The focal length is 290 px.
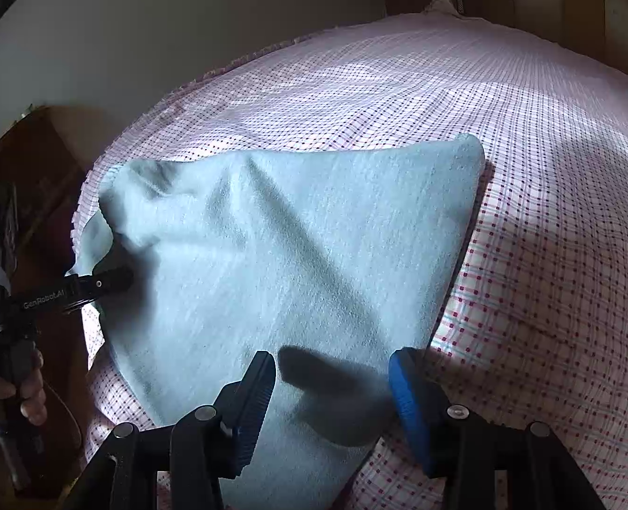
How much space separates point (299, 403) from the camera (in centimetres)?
11.4

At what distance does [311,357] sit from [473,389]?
71 mm

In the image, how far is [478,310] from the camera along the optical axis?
10.4 cm

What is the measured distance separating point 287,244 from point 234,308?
44mm

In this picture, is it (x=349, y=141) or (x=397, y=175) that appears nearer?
(x=397, y=175)

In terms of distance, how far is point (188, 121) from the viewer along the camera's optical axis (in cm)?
35.3

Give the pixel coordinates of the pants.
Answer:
(286,250)

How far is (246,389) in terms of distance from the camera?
84 millimetres

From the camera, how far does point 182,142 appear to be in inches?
12.36

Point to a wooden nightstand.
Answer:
(37, 166)

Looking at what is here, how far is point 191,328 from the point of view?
0.514ft

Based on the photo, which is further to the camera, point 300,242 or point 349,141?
point 349,141

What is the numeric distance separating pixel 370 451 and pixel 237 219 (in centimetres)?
14.2

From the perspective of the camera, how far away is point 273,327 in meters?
0.135

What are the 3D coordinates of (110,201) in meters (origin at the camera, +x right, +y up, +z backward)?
(-0.189, 0.054, -0.218)

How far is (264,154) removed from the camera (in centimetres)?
18.6

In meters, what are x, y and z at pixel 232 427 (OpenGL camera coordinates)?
(-0.023, -0.046, -0.066)

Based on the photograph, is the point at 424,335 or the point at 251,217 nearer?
the point at 424,335

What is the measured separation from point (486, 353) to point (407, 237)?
0.065 metres
